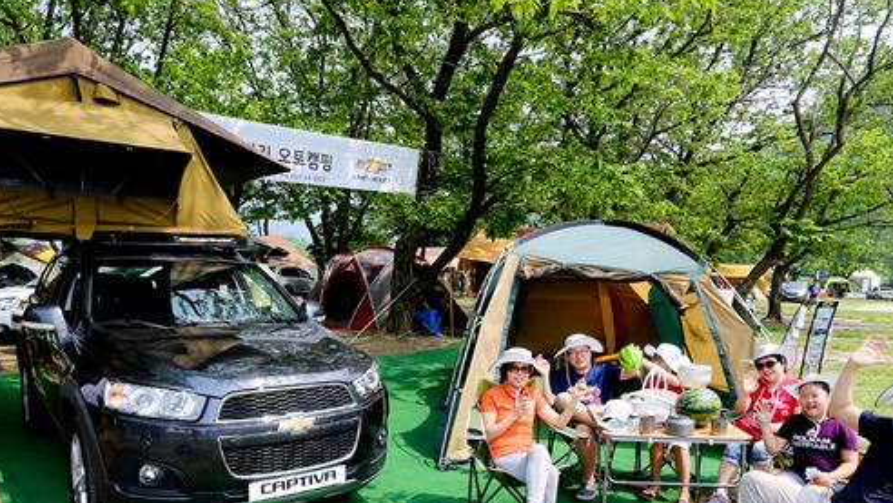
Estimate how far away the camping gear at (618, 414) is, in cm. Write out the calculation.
Edge pixels: (601, 415), (635, 415)
Actual size ≈ 23.9 cm
Size in pixels = 635 - 601 = 34 px
Focal length ≈ 620 px
Depth = focal length × actual size / size in pixels = 620 × 23.9 / 34 = 435.8 cm
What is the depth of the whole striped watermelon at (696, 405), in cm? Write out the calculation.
Edge pixels: (675, 404), (721, 402)
Actual size ≈ 31.4 cm
Size in pixels = √((721 - 675)² + (404 - 402)²) = 46 px
Depth = focal length × actual size / size in pixels = 620 × 31.4 / 46 = 423.2 cm
